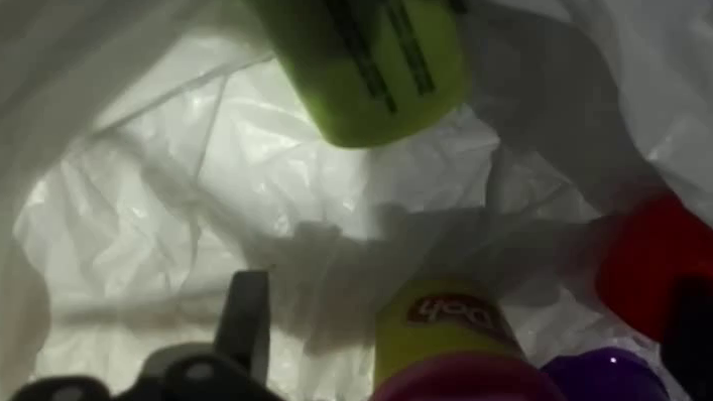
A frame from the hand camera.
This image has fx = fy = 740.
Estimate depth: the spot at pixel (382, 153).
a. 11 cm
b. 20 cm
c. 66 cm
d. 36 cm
b
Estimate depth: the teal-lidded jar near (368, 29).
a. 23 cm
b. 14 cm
b
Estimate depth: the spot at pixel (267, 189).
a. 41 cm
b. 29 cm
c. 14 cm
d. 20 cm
d
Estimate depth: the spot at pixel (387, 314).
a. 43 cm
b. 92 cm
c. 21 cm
c
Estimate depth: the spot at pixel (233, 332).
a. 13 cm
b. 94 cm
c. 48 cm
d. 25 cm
a
